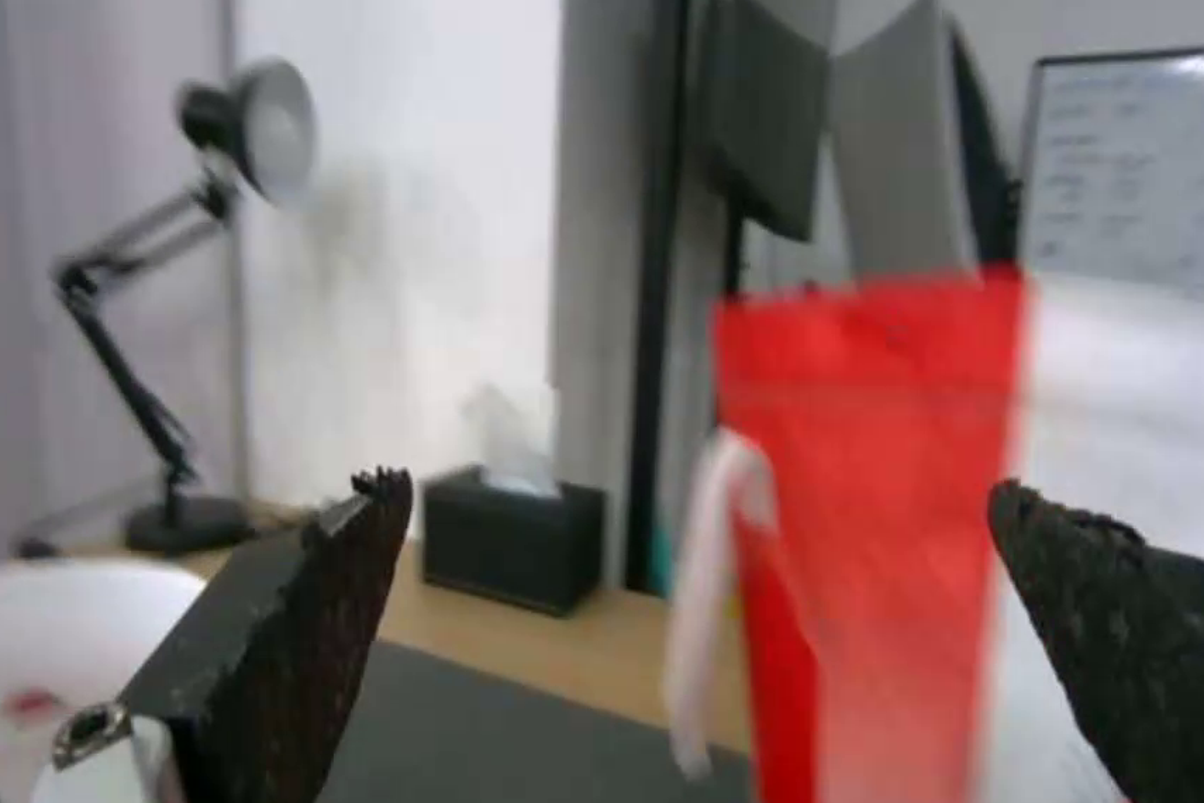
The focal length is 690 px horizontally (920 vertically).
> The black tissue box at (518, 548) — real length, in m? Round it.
0.22
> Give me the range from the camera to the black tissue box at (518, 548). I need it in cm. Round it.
79
